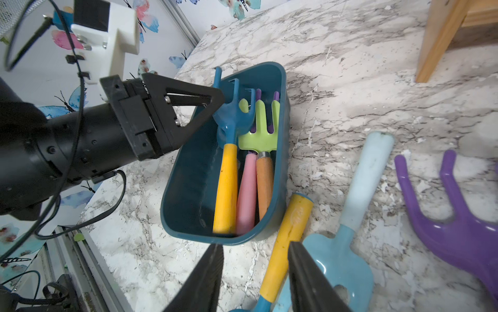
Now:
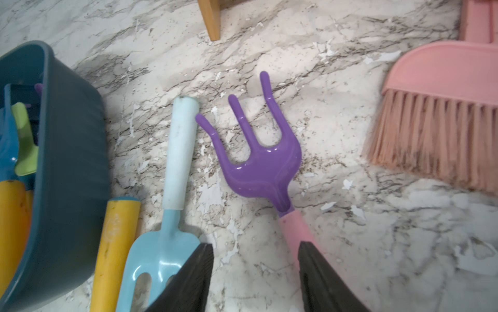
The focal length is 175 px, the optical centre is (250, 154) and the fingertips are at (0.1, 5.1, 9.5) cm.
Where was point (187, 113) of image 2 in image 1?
[385, 150]
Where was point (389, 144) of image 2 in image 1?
out of view
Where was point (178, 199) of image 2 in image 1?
[359, 223]
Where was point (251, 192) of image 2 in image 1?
[449, 258]
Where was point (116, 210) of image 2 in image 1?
[301, 205]
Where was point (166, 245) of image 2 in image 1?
[339, 257]
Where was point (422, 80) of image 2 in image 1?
out of view
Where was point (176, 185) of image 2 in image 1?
[361, 211]
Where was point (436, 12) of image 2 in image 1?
out of view
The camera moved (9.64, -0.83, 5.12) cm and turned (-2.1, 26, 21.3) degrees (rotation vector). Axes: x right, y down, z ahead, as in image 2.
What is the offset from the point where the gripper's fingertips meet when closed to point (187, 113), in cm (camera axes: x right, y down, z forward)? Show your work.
Match in image 1: (385, 150)
Lens distortion: small
Corrected for the turn = (385, 150) rotated by (2.1, -26, -21.3) degrees = (279, 118)
Shift in x = 279 − 187 = 92 px
Pixels from centre = 279 − 250 = 29 px
Depth = (focal length × move right − pixels from centre × move ahead) / shift = (175 × 9.64 − 29 × 5.12) / 92 = (1687 − 148.48) / 92 = 1538.52 / 92 = 16.7 cm
Right of the camera ≈ -6.0 cm
Down from the camera ≈ -3.7 cm
Offset = (right, down, depth) − fingertips = (-6.0, -3.7, 16.7) − (0.1, 5.1, 9.5) = (-6.1, -8.8, 7.2) cm
If I closed now, would that point be between the fingertips? no
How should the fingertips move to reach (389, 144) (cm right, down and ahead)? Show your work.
Match in image 1: out of view, so can't triangulate
Estimated depth ≈ 13.1 cm
Right of the camera = (x − centre x) × depth / focal length = (389 − 250) × 13.1 / 175 = 10.4 cm
Down from the camera = (y − centre y) × depth / focal length = (144 − 154) × 13.1 / 175 = -0.7 cm
Offset = (right, down, depth) − fingertips = (10.4, -0.7, 13.1) − (0.1, 5.1, 9.5) = (10.3, -5.8, 3.6) cm
If I closed now, would that point be between the fingertips? no
